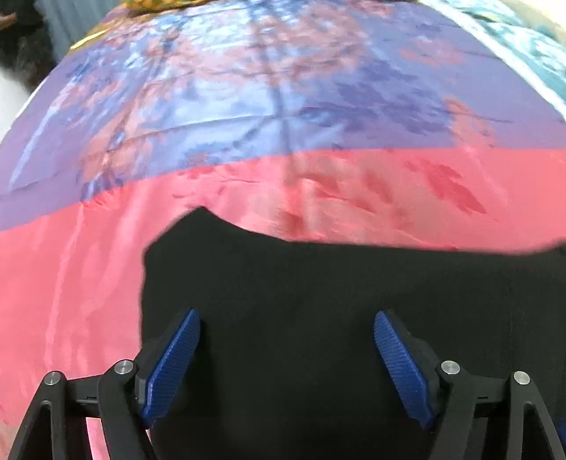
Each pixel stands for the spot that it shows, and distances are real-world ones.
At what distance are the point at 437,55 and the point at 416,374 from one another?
55.5 cm

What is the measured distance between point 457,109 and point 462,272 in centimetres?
28.5

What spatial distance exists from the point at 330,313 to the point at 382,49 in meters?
0.46

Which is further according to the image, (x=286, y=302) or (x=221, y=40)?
(x=221, y=40)

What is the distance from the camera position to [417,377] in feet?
0.21

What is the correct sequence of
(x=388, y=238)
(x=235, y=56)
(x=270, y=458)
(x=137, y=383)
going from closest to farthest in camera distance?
(x=137, y=383) < (x=270, y=458) < (x=388, y=238) < (x=235, y=56)

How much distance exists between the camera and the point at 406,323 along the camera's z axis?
113 millimetres

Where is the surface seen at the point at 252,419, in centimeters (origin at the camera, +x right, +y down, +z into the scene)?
(-1.4, 8.4, 9.9)

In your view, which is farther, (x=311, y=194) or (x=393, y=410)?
(x=311, y=194)

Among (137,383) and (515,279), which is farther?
(515,279)

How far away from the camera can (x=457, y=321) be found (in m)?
0.11

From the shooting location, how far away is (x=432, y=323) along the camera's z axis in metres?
0.11

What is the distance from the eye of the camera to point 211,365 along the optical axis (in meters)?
0.11

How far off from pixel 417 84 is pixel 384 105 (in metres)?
0.10

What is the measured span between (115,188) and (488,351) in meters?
0.32

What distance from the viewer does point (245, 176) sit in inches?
8.83

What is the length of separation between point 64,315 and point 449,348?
0.899 ft

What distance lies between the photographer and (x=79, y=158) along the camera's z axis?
0.26 metres

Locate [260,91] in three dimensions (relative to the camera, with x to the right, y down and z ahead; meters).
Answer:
(-0.027, -0.164, 0.292)

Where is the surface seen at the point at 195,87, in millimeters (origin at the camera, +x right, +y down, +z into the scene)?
(-113, -185, 306)

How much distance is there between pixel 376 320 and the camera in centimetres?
10.9

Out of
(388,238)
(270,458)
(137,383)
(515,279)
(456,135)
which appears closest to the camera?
(137,383)

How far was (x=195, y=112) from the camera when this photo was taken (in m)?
0.28
